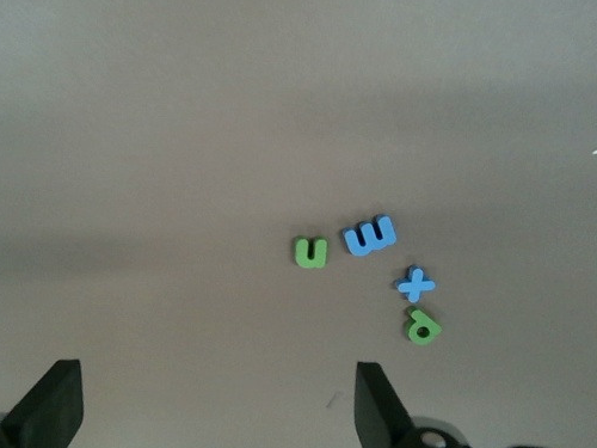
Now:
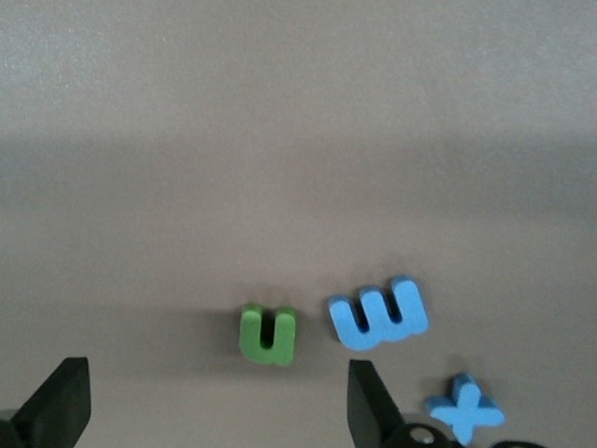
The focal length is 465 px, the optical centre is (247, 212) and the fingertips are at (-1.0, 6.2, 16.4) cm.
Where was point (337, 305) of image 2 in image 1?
[348, 232]
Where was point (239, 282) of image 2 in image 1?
[292, 223]
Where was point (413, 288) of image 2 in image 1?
[388, 220]
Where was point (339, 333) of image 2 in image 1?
[350, 248]
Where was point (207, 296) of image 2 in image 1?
[275, 233]
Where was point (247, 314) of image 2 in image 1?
[300, 242]
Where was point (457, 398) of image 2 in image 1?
[411, 277]
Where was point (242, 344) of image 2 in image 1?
[298, 258]
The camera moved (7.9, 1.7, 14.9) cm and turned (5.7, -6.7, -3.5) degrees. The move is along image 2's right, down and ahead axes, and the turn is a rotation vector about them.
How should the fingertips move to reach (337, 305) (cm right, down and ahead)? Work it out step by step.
Same point in image 1: (348, 232)
Lens distortion: small
With the camera's turn undone = (348, 232) rotated by (-5.7, 6.7, 3.5) degrees = (405, 288)
Parallax in x = 405 - 337 = 68 px
Pixels from centre = 405 - 247 = 158 px
Depth = (focal length · move right - pixels from centre · move ahead) / parallax = (465 · 7.9 - 158 · 14.9) / 68 = (3673.5 - 2354.2) / 68 = 1319.3 / 68 = 19.4 cm
Right of the camera = (x - centre x) · depth / focal length = (337 - 247) · 19.4 / 465 = 3.8 cm
Down from the camera = (y - centre y) · depth / focal length = (305 - 212) · 19.4 / 465 = 3.9 cm
Offset = (right, down, depth) - fingertips = (3.8, 3.9, 19.4) - (-1.0, 6.2, 16.4) = (4.8, -2.3, 3.0) cm
Would the fingertips close on that exact spot? no
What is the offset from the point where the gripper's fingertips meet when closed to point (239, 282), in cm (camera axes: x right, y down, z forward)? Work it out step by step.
Same point in image 1: (292, 223)
Lens distortion: small
With the camera's turn undone = (292, 223) rotated by (-5.7, 6.7, 3.5) degrees = (346, 275)
Parallax in x = 346 - 239 = 107 px
Pixels from centre = 346 - 247 = 99 px
Depth = (focal length · move right - pixels from centre · move ahead) / parallax = (465 · 7.9 - 99 · 14.9) / 107 = (3673.5 - 1475.1) / 107 = 2198.4 / 107 = 20.5 cm
Right of the camera = (x - centre x) · depth / focal length = (239 - 247) · 20.5 / 465 = -0.4 cm
Down from the camera = (y - centre y) · depth / focal length = (282 - 212) · 20.5 / 465 = 3.1 cm
Offset = (right, down, depth) - fingertips = (-0.4, 3.1, 20.5) - (-1.0, 6.2, 16.4) = (0.6, -3.1, 4.1) cm
Would the fingertips close on that exact spot? no
